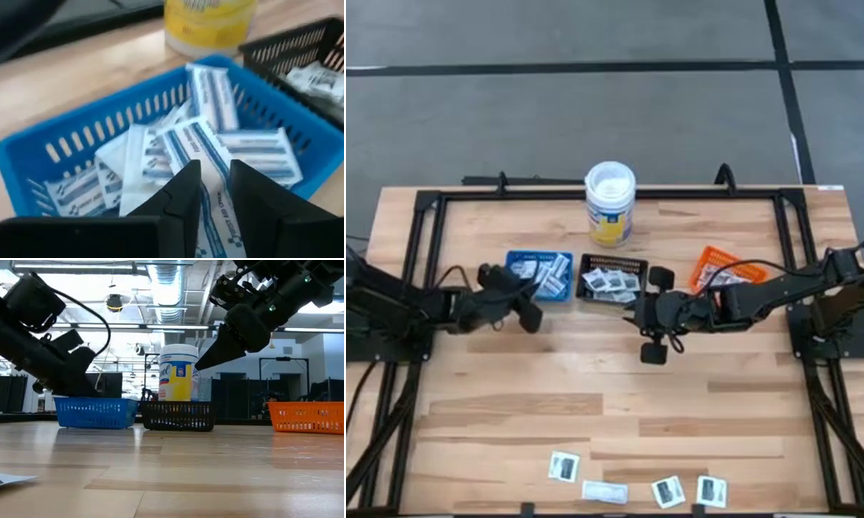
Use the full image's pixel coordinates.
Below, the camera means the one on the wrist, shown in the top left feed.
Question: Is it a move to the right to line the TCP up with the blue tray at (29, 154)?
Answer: No.

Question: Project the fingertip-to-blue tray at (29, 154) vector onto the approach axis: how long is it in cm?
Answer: 1.6 cm.

